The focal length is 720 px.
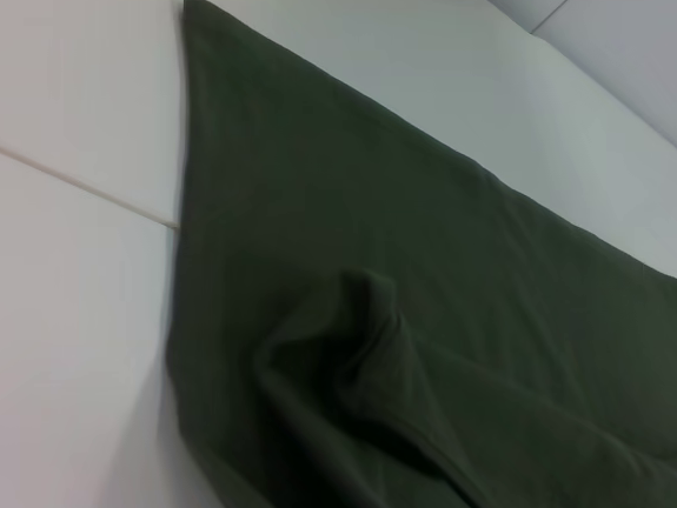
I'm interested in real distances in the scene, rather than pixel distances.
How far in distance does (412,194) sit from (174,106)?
162mm

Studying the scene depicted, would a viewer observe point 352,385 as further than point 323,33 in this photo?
No

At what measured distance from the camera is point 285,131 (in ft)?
1.284

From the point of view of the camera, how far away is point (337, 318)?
28.2 cm

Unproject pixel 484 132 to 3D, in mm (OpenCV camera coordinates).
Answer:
(119, -100, 589)

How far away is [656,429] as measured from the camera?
476 millimetres

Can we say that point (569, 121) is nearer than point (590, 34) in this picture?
Yes

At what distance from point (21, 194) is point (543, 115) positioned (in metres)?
0.565

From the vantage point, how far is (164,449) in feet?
0.791

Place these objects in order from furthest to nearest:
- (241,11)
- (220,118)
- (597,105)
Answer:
(597,105) → (241,11) → (220,118)

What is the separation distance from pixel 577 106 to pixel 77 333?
70.0cm

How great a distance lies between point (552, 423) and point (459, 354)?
0.210 feet

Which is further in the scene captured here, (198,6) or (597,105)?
(597,105)

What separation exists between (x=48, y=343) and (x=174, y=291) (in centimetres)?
5.7

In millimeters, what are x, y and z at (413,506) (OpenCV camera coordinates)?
(30, 100, 287)

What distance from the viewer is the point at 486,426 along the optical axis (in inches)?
14.20

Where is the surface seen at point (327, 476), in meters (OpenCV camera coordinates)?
(-0.004, 0.084, 0.273)

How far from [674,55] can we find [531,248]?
22.66 inches

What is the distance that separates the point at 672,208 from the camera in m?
0.827

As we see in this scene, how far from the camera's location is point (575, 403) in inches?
16.90

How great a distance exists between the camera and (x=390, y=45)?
56.5 cm

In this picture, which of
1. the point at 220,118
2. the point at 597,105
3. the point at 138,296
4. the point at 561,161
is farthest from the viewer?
the point at 597,105

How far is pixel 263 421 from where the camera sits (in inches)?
10.65
